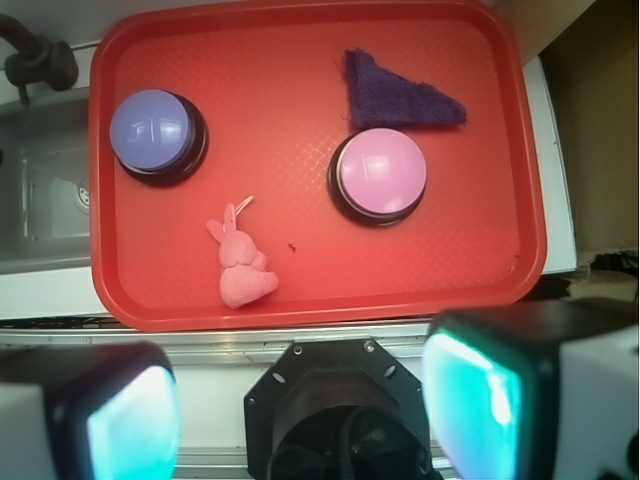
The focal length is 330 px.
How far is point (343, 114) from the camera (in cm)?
33.3
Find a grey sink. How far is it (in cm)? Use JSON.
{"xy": [40, 191], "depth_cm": 34.1}
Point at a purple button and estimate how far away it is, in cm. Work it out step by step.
Location: (155, 132)
Edge pixels: (110, 138), (195, 126)
Size in pixels = sqrt((195 - 110)**2 + (138 - 126)**2) = 86 px
Real size ~ 8.3 cm
Depth = focal length * real size / size in pixels = 330 * 8.3 / 86 = 31.8 cm
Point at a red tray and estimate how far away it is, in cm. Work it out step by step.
Location: (290, 120)
Edge pixels: (90, 172), (534, 150)
Size in pixels = sqrt((534 - 90)**2 + (172 - 150)**2) = 445 px
Real size ~ 44.3 cm
Depth = focal length * real size / size in pixels = 330 * 44.3 / 445 = 32.9 cm
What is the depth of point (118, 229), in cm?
32.7
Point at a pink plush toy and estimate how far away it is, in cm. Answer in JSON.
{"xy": [240, 269], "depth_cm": 29.4}
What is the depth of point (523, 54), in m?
0.320
